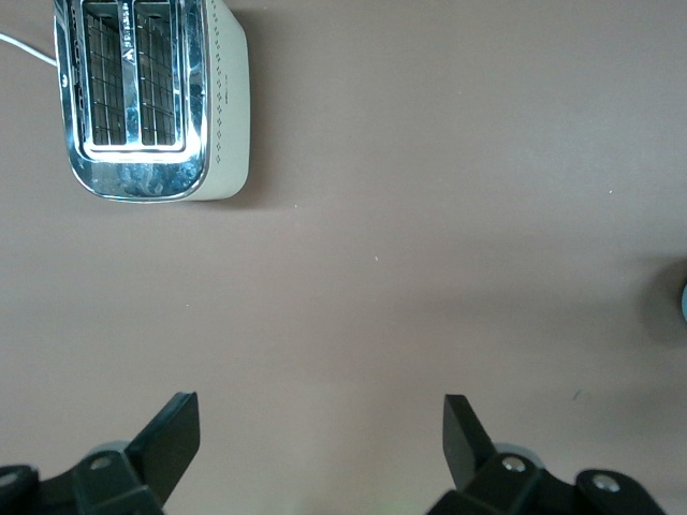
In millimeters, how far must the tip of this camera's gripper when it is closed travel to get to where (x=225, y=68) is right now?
429

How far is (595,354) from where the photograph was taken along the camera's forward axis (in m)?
0.621

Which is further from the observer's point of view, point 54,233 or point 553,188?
point 54,233

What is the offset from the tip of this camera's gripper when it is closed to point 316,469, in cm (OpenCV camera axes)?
(-3.9, 27.3, 50.6)

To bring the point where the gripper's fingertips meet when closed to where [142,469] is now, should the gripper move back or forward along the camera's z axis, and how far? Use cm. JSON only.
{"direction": "back", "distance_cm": 4.9}

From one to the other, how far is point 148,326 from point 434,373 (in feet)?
1.469

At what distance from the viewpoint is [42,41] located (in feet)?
1.908

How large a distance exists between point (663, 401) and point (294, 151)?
2.199 feet

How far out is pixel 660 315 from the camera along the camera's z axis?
1.993 ft

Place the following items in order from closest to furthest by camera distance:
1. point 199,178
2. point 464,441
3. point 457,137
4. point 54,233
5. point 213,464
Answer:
point 464,441
point 199,178
point 457,137
point 54,233
point 213,464

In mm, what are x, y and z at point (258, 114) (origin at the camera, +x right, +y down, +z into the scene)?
(-126, -210, 588)

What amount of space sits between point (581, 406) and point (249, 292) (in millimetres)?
537

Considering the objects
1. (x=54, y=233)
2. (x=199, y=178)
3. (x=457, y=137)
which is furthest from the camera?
(x=54, y=233)

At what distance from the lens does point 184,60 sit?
16.12 inches

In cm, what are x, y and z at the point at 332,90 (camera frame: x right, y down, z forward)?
(-2.0, -23.9, 57.9)

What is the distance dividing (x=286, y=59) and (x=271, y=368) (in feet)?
1.489

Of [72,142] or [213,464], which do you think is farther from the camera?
[213,464]

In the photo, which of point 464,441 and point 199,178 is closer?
point 464,441

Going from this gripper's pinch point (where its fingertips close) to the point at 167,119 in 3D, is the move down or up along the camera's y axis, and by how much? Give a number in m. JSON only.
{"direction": "up", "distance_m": 0.223}

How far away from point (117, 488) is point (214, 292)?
0.553 meters

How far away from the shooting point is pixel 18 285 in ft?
2.108

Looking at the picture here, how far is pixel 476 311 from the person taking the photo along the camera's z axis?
24.34 inches

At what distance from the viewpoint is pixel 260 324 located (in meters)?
0.636

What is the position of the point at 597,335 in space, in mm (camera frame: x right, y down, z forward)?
(374, 109, 616)

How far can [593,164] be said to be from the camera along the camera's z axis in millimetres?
579

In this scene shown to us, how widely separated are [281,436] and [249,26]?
0.612 m

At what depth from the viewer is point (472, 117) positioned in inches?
22.68
